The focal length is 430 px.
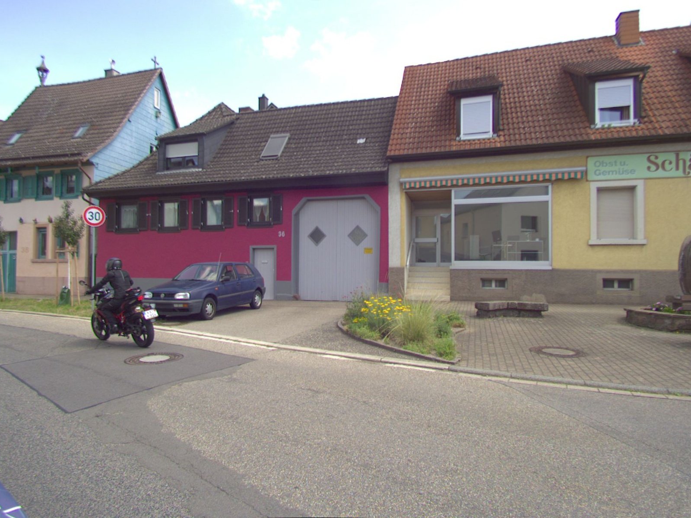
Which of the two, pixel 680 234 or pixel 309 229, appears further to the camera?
pixel 309 229

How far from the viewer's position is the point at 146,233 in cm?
1754

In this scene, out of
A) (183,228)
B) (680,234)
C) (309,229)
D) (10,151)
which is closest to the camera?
(680,234)

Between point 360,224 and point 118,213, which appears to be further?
point 118,213

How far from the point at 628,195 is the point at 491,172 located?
12.6 feet

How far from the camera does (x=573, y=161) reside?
13.4m

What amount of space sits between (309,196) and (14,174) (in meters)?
15.3

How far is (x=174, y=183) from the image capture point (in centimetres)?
1651

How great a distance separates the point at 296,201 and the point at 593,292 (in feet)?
32.6

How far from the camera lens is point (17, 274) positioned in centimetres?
1934

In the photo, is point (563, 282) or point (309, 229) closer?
point (563, 282)

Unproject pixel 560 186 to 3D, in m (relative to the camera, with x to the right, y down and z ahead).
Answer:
(6.48, -2.15, 13.49)

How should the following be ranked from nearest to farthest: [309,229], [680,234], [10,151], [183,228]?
[680,234]
[309,229]
[183,228]
[10,151]

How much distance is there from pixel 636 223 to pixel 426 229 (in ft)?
24.4

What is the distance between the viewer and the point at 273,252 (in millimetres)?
16168

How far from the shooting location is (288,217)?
15.9 m

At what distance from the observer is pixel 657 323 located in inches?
350

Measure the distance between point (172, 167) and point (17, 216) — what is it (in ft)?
27.6

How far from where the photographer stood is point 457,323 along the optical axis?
316 inches

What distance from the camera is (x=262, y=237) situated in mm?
16153

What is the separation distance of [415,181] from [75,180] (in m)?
15.2

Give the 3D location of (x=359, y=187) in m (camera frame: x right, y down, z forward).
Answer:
(0.48, -2.44, 15.14)

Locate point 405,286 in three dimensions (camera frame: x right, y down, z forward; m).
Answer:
(1.99, 0.89, 14.62)
